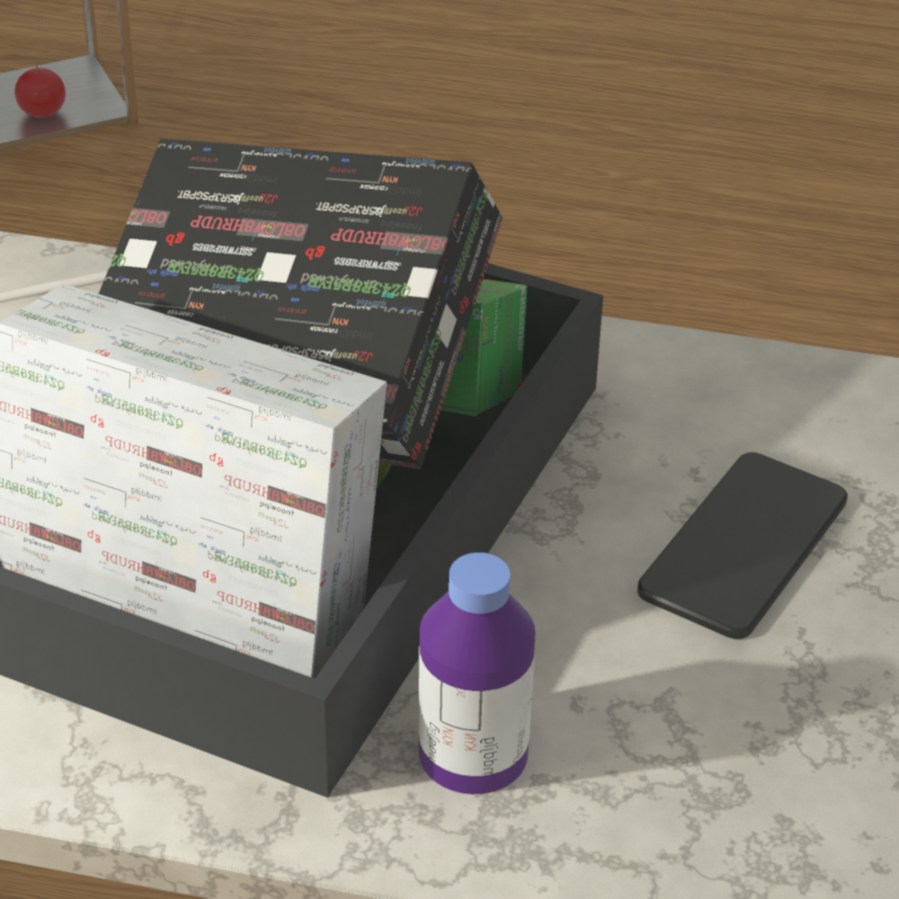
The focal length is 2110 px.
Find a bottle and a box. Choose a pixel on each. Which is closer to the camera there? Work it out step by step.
Bottle: at (476, 680), depth: about 105.4 cm
Box: at (318, 262), depth: about 119.6 cm
Depths: 105.4 < 119.6
Answer: bottle
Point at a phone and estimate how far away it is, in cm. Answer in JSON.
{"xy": [743, 545], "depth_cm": 124.8}
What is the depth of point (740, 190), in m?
2.79
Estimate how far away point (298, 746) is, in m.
1.09
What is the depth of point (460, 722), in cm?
107.5
